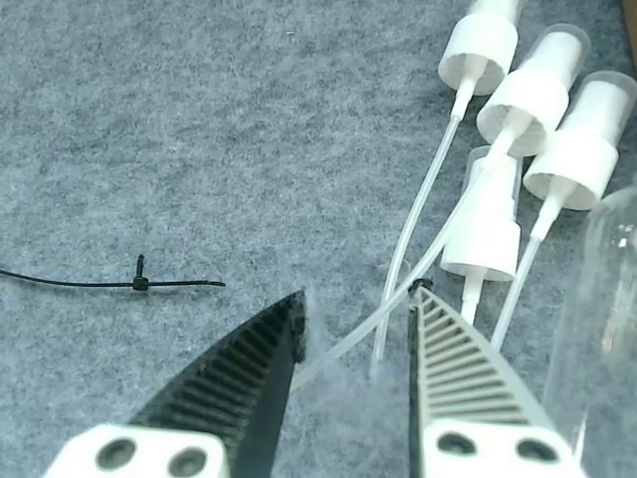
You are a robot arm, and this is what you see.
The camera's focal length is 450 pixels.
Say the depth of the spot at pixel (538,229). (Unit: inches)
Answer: 6 inches.
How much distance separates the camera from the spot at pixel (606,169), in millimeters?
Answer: 137 millimeters.
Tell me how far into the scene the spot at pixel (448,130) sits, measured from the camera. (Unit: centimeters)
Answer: 16 centimeters.
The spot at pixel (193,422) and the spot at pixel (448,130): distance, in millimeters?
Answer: 128 millimeters.
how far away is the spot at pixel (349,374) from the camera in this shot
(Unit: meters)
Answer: 0.16 meters.
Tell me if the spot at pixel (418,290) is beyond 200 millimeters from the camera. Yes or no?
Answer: No.
